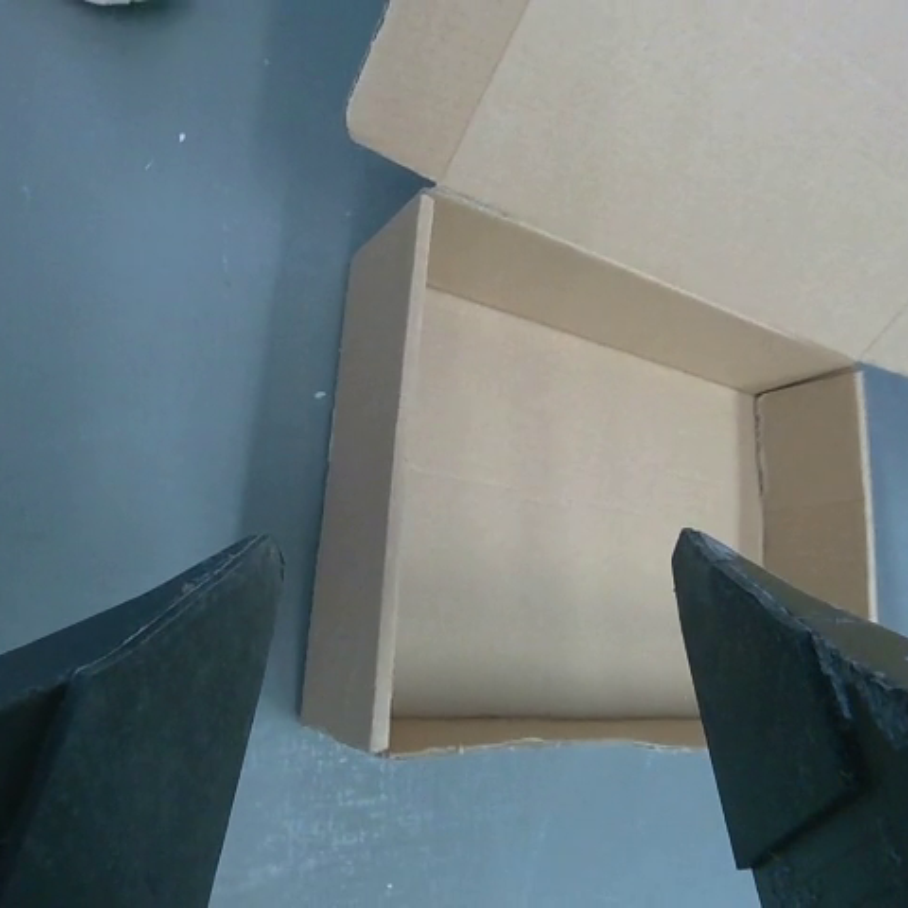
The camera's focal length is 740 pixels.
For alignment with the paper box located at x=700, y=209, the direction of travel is right.
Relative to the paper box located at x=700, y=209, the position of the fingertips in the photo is lower.
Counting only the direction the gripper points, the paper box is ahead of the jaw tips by 0.18 m.
